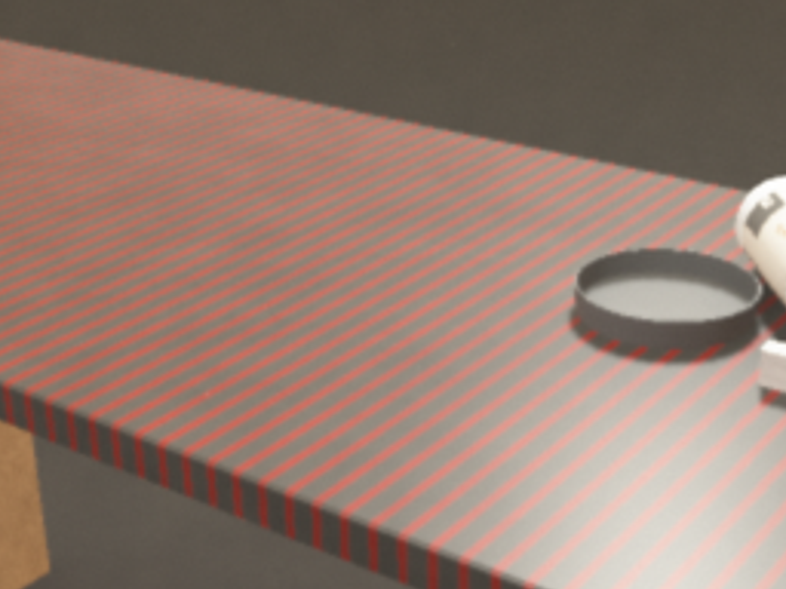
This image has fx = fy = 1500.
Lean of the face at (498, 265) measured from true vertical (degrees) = 90 deg
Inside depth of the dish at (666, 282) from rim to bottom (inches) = 0.7 inches
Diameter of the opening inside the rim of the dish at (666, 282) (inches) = 4.6 inches
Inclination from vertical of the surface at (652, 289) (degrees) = 90 deg
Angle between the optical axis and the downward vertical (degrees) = 66 deg
